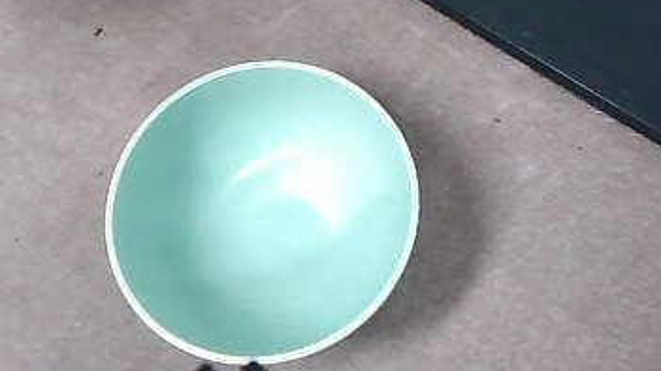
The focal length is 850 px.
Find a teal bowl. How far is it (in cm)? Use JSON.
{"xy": [262, 204], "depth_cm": 37.6}
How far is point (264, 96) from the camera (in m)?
0.355
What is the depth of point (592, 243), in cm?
33.7
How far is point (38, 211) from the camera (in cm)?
40.3
